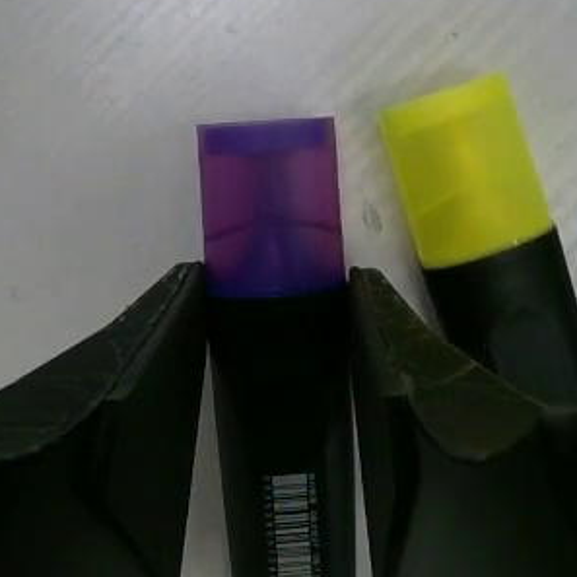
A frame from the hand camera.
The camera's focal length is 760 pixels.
Q: Which half of the photo should I crop off to keep the yellow cap near column 465, row 173, left or right?
[1] right [2] left
A: [2]
Q: Which side of the yellow cap near column 465, row 173 needs a block so the purple cap near column 267, row 169 can't slide sideways into it, left or right, from the camera's view?
[1] right [2] left
A: [2]
